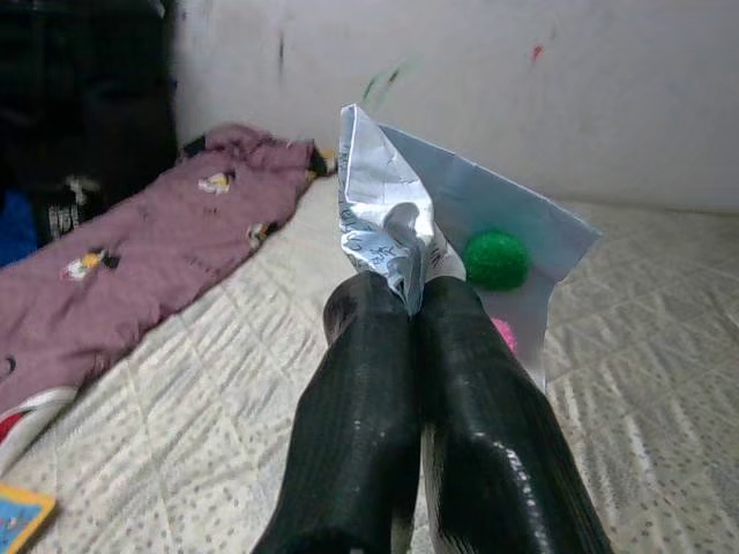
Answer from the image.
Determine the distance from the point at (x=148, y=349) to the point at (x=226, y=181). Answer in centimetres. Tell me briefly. Straight line: 63.7 cm.
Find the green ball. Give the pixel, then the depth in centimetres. (x=498, y=260), 13.4 cm
